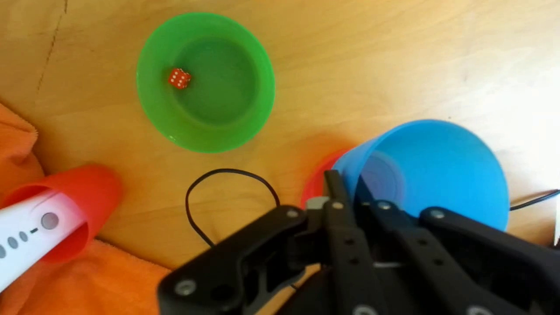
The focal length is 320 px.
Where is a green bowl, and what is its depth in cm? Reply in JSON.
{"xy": [214, 138], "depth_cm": 31.6}
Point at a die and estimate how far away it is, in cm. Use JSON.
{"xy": [179, 79], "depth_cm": 30.4}
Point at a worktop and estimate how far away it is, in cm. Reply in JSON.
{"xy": [333, 83], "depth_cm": 32.4}
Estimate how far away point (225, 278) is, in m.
0.088
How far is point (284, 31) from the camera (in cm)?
30.8
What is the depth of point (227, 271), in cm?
9.0
